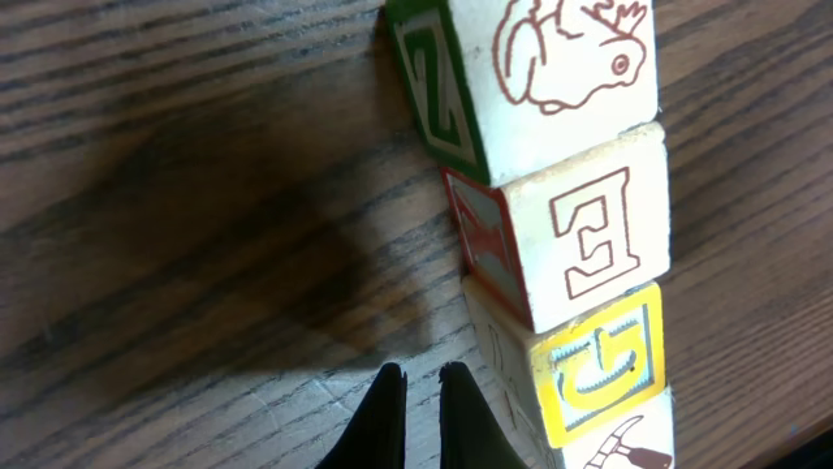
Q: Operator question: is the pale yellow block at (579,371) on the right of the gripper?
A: Yes
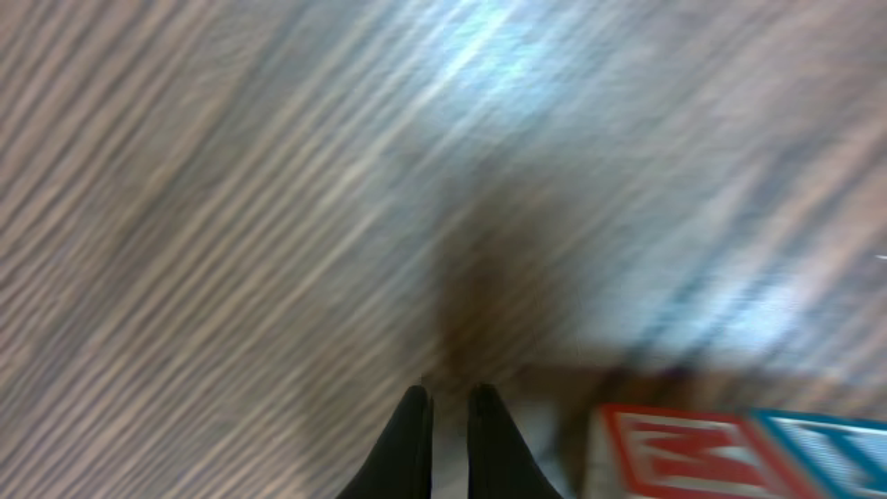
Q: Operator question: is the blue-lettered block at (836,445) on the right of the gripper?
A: Yes
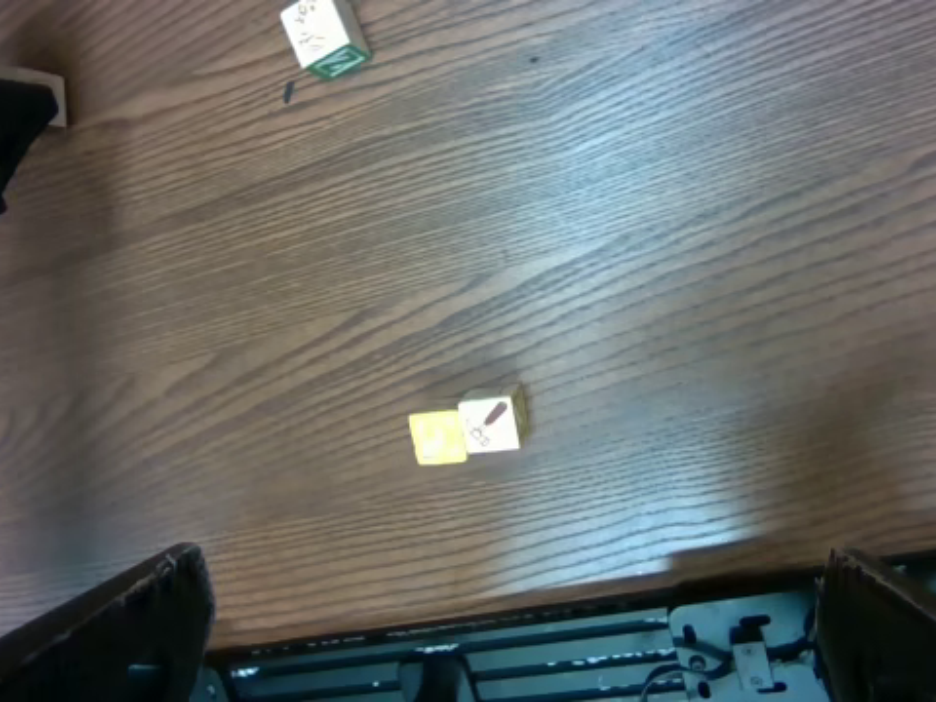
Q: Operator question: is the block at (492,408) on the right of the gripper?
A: No
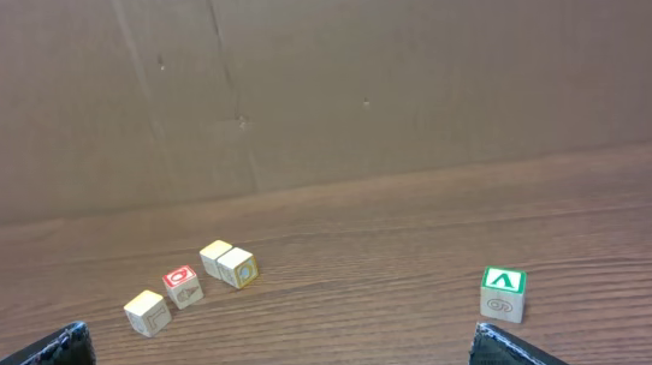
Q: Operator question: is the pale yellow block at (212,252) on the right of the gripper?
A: No
